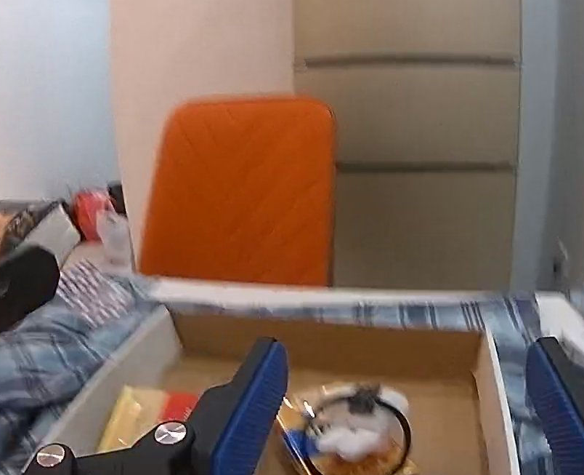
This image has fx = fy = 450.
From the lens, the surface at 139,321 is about 39.9 centimeters away.
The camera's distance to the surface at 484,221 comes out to 98.1 centimeters.
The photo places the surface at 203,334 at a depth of 33.6 centimeters.
